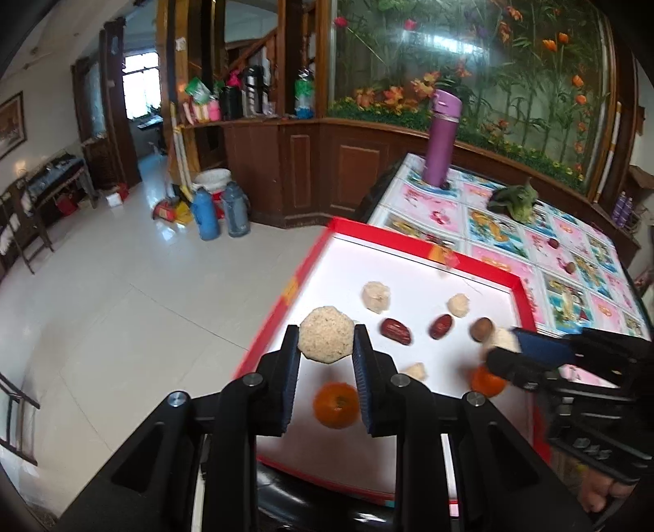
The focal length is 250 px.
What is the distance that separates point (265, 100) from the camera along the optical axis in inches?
51.66

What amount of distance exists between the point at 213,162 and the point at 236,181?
0.468 metres

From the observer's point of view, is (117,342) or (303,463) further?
(117,342)

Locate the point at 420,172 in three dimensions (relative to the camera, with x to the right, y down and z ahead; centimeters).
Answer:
(24.0, -24.2, 56.0)

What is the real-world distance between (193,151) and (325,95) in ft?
3.540

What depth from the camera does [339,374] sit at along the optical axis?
0.182 metres

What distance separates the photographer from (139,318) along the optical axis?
1057 mm

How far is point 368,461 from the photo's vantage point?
5.22 inches

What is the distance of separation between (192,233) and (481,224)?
175.3 cm

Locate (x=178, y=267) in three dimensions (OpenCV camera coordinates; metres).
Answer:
(-0.898, -0.017, 1.360)

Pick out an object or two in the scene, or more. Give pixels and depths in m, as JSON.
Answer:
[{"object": "round beige rice cake", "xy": [327, 345], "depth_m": 0.096}, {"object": "purple bottle", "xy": [442, 134], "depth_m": 0.431}, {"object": "green leafy vegetable", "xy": [516, 200], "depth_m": 0.390}]

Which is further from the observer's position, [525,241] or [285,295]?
[525,241]

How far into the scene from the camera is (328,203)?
1591mm

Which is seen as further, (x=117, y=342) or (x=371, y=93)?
(x=371, y=93)

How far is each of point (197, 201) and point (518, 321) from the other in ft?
5.253

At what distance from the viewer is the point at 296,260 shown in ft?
4.694

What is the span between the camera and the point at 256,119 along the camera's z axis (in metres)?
1.257

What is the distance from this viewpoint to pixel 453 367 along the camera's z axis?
188 mm
